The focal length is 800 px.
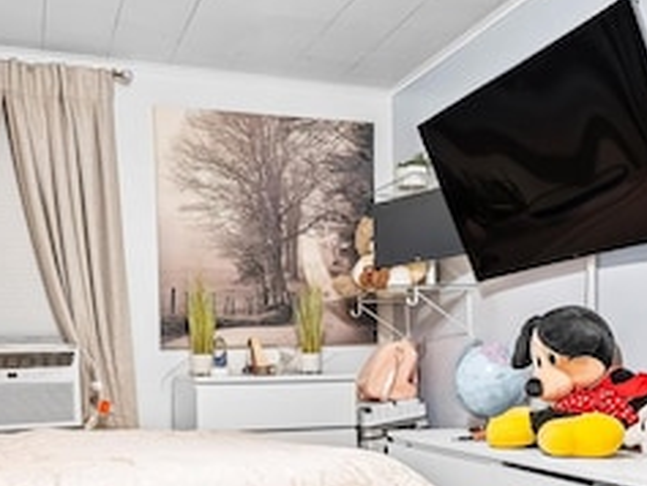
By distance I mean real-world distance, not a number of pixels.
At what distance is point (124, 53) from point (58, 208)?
2.69 ft

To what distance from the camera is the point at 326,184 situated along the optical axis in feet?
14.5

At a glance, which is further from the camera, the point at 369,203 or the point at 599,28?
the point at 369,203

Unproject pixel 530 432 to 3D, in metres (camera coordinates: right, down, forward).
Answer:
(0.66, 0.62, 2.52)

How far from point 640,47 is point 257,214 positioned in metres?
2.25

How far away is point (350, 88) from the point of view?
4.57 metres

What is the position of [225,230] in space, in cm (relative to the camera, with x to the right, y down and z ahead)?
(-51, -4, 416)

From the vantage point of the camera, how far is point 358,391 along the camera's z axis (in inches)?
158

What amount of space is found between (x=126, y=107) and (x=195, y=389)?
1.47 metres

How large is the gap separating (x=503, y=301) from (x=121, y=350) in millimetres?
1817

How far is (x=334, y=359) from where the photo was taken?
4.28 meters

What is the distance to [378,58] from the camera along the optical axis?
416cm

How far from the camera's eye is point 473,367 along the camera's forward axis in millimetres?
3019

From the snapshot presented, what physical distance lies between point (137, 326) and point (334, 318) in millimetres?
1054

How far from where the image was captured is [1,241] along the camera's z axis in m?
3.82

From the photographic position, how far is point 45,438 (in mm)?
2450

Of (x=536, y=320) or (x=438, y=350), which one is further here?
(x=438, y=350)

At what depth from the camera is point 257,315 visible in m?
4.15

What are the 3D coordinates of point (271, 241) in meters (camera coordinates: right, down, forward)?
(-0.28, 0.01, 4.23)

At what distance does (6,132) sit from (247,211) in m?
1.22

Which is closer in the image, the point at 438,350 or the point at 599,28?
the point at 599,28
